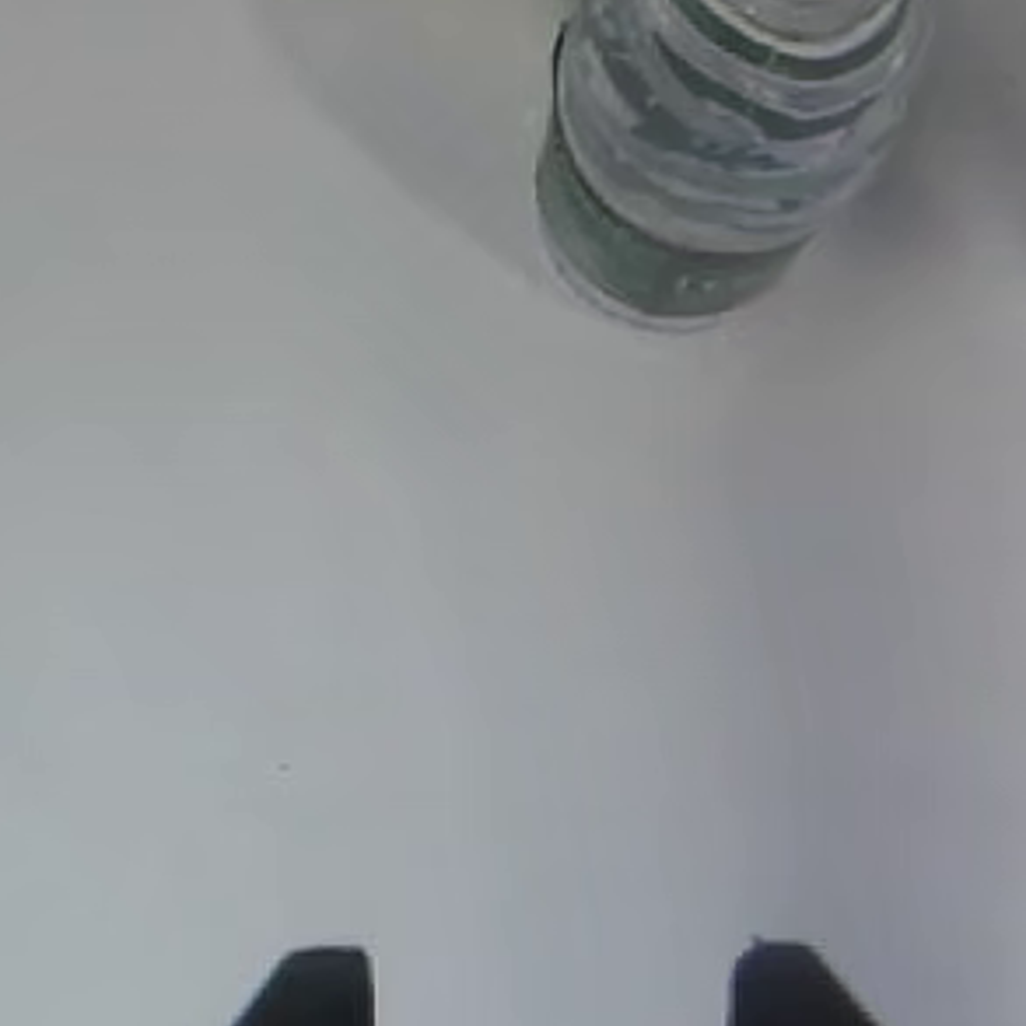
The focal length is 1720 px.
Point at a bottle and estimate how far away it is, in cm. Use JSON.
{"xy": [740, 47], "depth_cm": 25.4}
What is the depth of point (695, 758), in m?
0.390
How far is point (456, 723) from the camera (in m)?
0.389
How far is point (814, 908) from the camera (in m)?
0.390
